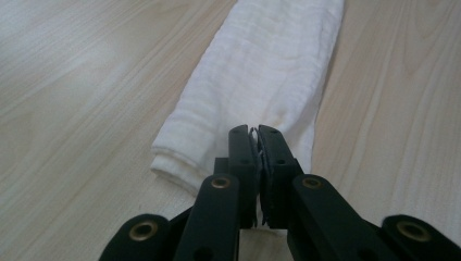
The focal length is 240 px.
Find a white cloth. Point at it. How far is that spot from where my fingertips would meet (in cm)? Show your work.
Where the fingertips would meet: at (250, 146), depth: about 11.4 cm
White cloth: at (254, 84), depth: about 13.5 cm
Forward = object depth - fingertip depth = 13.5 - 11.4 = 2.1 cm
Right of the fingertips: about 0.4 cm
Down from the fingertips: about -3.4 cm
Straight-line distance = sqrt(forward^2 + right^2 + down^2) = sqrt(2.1^2 + 0.4^2 + (-3.4)^2) = 4.0 cm
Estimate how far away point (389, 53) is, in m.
0.161
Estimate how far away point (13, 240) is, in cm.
10.6
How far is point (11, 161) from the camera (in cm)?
12.5
